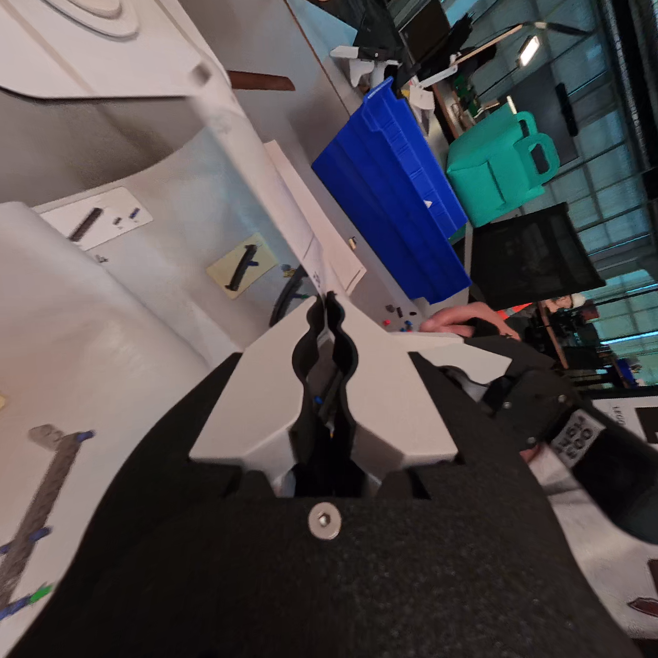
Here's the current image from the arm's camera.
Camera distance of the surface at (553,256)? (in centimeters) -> 113.7 centimeters
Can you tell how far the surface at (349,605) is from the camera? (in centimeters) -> 4.1 centimeters
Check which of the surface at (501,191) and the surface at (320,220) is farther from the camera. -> the surface at (501,191)
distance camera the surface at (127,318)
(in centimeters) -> 15.4 centimeters
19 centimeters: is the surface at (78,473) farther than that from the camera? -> nope
